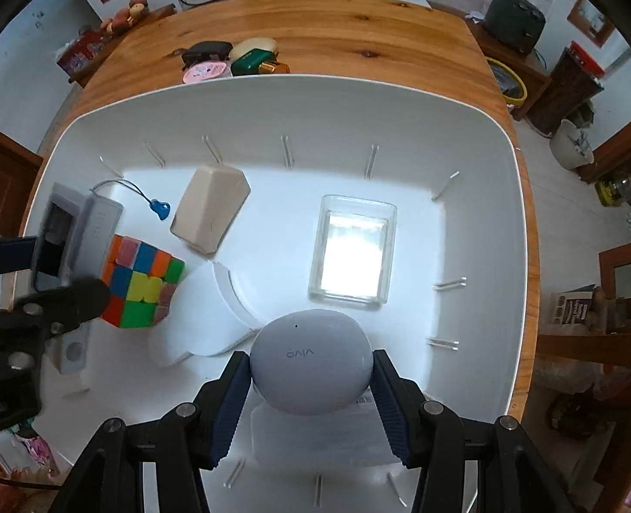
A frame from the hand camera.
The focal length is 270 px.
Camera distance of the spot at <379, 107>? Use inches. 4.8 inches
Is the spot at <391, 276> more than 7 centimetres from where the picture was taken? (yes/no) Yes
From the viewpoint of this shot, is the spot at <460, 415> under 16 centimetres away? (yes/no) Yes
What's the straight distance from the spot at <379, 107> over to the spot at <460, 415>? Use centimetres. 16.5 centimetres
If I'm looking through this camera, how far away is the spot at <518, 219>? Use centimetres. 9.3 centimetres
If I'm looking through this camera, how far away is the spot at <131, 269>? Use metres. 0.125 metres
